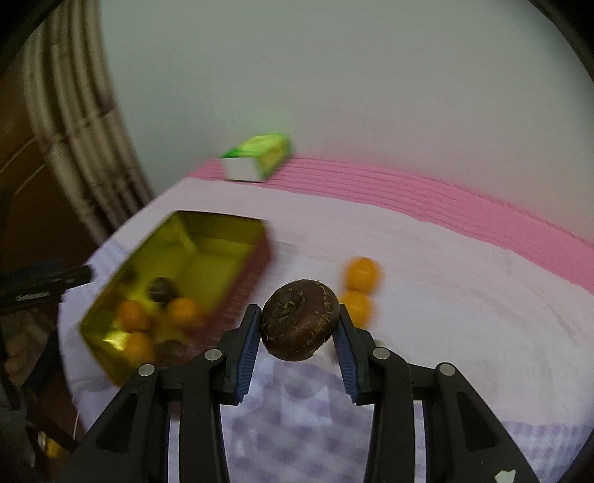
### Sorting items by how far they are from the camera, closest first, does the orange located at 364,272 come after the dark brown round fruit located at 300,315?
Yes

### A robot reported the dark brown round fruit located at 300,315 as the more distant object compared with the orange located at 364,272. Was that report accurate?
No

